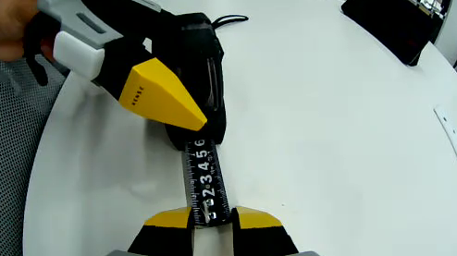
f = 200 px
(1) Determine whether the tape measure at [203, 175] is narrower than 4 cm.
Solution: yes
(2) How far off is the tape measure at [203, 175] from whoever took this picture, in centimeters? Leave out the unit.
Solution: 12.4
